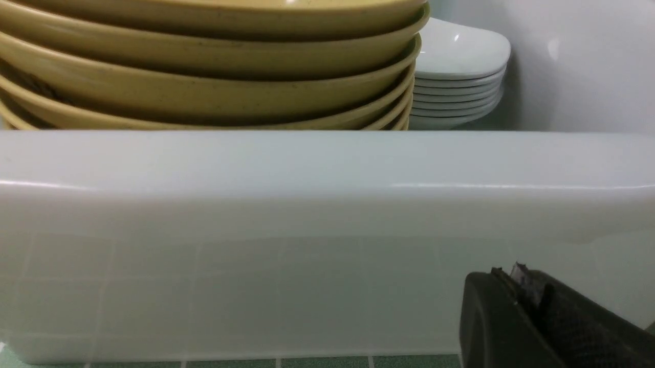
the spot at pixel <323, 257> rearward offset from the spot at pixel <151, 202> (centimetres) = 3.9
the spot at pixel <235, 113> rearward offset from the spot at pixel <225, 210> (centimetres) = 4.6
the spot at pixel <172, 276> rearward offset from the spot at pixel <304, 145> (centimetres) = 3.1
depth reading for the spot at pixel <556, 110> (centimetres) = 34.2
